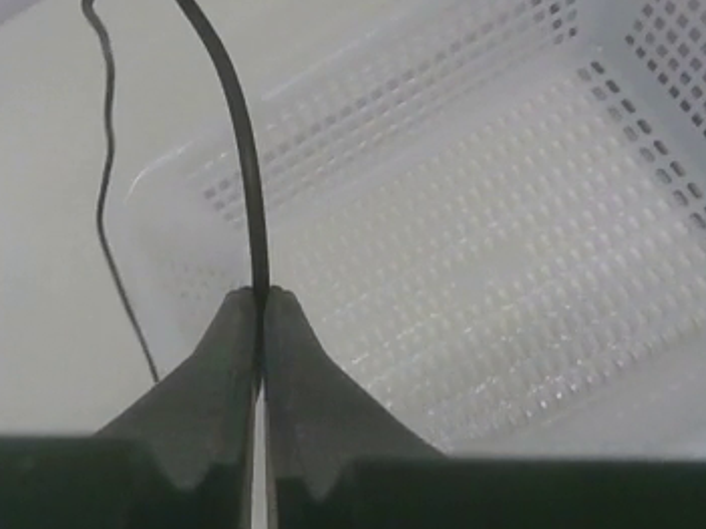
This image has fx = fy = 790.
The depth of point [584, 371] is 46.4 cm.
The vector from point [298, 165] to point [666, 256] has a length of 22.2 cm.
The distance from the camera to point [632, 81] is 50.3 cm.
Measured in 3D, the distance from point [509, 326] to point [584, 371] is 4.7 cm.
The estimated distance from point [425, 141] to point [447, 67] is 5.3 cm.
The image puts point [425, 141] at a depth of 51.8 cm.
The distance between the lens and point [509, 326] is 48.0 cm.
